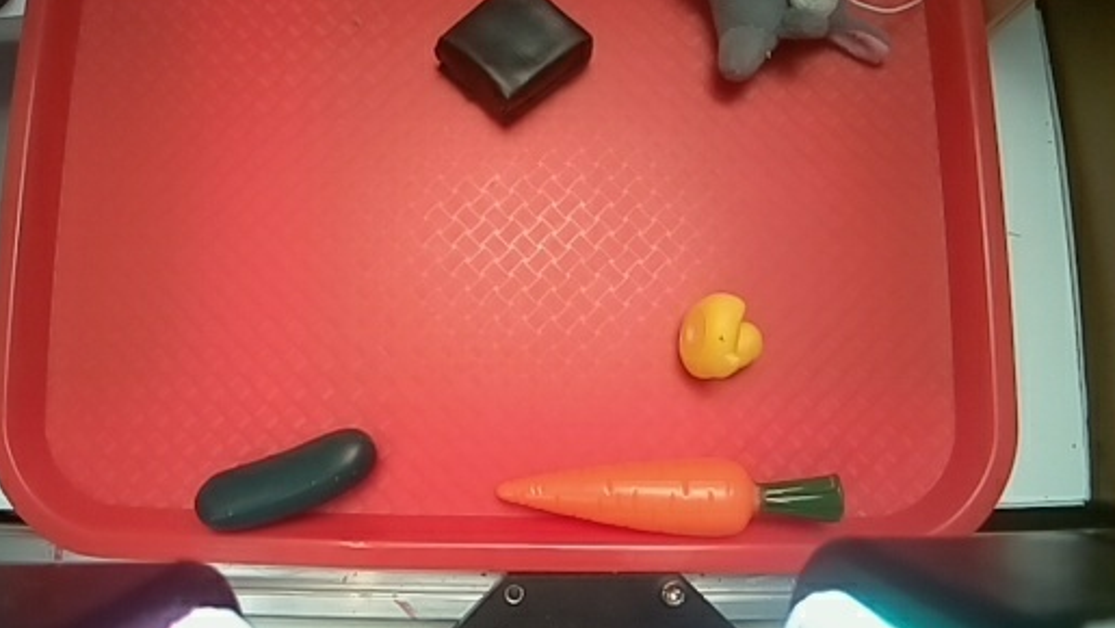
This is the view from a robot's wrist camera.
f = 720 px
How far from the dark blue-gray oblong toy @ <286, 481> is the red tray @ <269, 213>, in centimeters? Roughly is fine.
They're about 11 cm apart.
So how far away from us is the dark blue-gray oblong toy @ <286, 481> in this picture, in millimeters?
Roughly 262 mm.
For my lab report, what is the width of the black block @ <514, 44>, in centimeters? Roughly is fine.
My estimate is 5 cm.
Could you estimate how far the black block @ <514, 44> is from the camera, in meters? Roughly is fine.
Around 0.28 m.
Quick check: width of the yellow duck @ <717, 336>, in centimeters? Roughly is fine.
Maybe 3 cm.
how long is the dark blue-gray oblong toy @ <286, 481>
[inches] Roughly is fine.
Around 3 in long.
